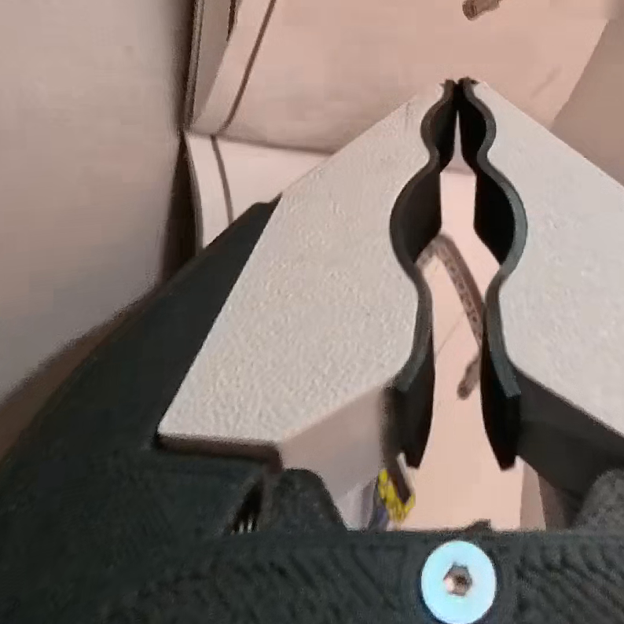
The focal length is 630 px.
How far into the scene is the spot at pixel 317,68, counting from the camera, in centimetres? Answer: 14.7 cm
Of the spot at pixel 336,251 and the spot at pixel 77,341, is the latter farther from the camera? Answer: yes
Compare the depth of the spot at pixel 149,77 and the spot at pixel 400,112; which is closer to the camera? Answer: the spot at pixel 400,112
